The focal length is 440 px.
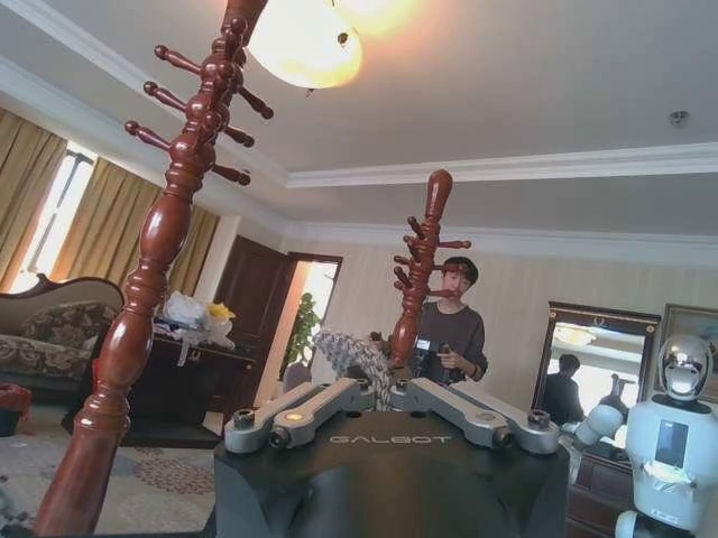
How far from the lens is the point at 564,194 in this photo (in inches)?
118.55

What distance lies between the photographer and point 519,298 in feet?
12.223

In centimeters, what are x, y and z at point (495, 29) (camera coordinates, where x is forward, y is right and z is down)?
(197.9, 64.2, -110.4)

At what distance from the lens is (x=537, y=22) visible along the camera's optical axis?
1879 millimetres

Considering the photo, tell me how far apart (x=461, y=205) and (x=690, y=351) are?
2.438 meters

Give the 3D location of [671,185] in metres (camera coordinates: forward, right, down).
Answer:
(2.552, 1.861, -0.510)

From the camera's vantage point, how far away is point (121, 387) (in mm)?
788

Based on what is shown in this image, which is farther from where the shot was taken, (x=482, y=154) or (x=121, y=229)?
(x=121, y=229)

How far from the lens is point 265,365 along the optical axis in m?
5.482

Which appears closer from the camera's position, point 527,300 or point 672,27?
point 672,27

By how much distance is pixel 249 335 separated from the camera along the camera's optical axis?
5305mm

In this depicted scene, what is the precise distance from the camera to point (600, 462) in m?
2.631

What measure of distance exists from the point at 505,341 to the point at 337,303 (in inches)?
76.59

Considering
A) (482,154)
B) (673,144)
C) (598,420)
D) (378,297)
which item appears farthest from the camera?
(378,297)

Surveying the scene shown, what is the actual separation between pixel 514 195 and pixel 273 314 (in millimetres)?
3321

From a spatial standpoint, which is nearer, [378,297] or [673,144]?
[673,144]

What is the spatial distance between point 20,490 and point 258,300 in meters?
3.384

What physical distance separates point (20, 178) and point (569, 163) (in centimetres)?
482.3

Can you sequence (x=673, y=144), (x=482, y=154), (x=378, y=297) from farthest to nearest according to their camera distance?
(x=378, y=297), (x=482, y=154), (x=673, y=144)

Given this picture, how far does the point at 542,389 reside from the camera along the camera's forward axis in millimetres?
3345

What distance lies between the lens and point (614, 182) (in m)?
2.676

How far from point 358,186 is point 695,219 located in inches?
97.23

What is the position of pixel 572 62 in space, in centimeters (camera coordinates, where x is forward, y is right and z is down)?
(203.0, 102.0, -98.2)
